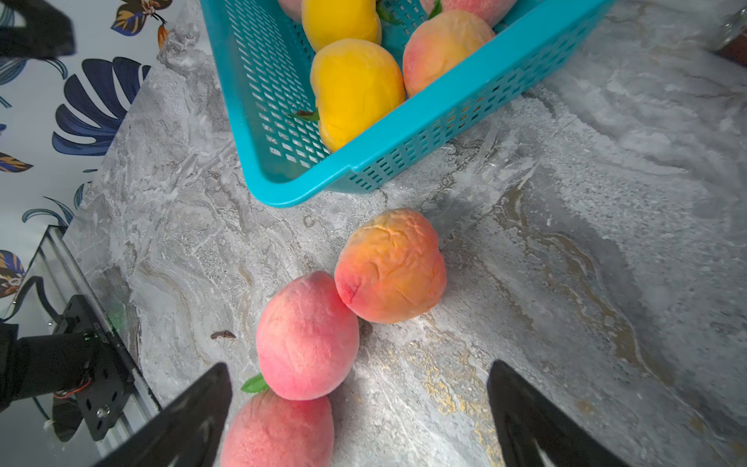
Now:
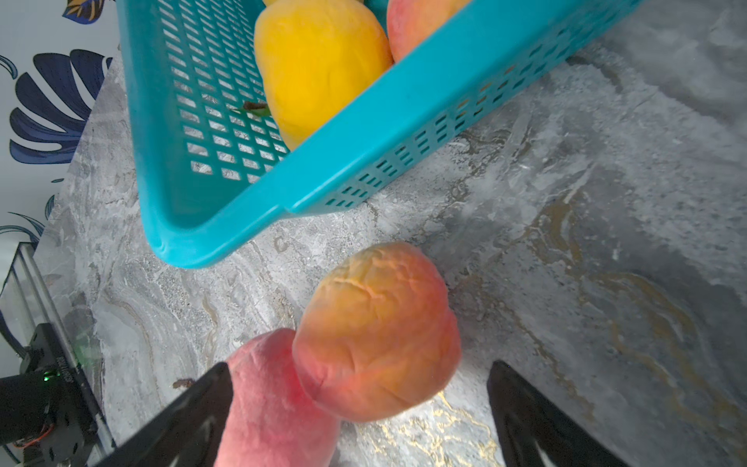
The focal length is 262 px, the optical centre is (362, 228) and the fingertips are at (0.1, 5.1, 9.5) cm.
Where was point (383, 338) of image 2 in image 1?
[398, 258]
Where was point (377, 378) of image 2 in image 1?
[393, 283]
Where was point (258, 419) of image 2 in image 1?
[311, 317]
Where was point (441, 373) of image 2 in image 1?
[432, 286]
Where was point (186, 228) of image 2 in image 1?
[278, 182]
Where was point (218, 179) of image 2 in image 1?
[284, 160]
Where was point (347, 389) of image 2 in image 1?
[373, 292]
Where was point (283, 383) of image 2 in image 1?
[325, 299]
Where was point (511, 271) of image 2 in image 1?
[482, 235]
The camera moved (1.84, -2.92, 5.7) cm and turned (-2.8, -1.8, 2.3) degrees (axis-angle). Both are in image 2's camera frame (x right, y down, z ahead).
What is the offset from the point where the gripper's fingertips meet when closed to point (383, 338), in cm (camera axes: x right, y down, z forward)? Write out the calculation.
Same point in image 1: (398, 258)
Lens distortion: small
With the camera's turn undone = (398, 258) rotated by (2.8, 1.8, -2.3) degrees = (407, 244)
Shift in y = 244 − 338 = -94 px
Pixels from centre = 244 − 228 = 16 px
Depth = (focal length × move down − pixels from centre × move ahead) / shift = (262 × (-2.92) − 16 × 5.7) / (-94) = (-765.04 − 91.2) / (-94) = -856.24 / (-94) = 9.1 cm
Right of the camera ≈ 0.7 cm
Down from the camera ≈ 3.6 cm
From the fingertips = (right, down, depth) − fingertips = (0.7, 3.6, 9.1) − (0.1, 5.1, 9.5) = (0.6, -1.5, -0.4) cm
Would the fingertips close on that exact spot? maybe
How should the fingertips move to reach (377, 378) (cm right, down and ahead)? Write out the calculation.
Same point in image 1: (393, 283)
Lens distortion: small
With the camera's turn undone = (393, 283) rotated by (2.8, 1.8, -2.3) degrees = (403, 269)
Shift in y = 269 − 378 = -109 px
Pixels from centre = 269 − 228 = 41 px
Depth = (focal length × move down − pixels from centre × move ahead) / shift = (262 × (-2.92) − 41 × 5.7) / (-109) = (-765.04 − 233.7) / (-109) = -998.74 / (-109) = 9.2 cm
Right of the camera ≈ 0.6 cm
Down from the camera ≈ 4.9 cm
From the fingertips = (right, down, depth) − fingertips = (0.6, 4.9, 9.2) − (0.1, 5.1, 9.5) = (0.5, -0.2, -0.3) cm
Would the fingertips close on that exact spot? yes
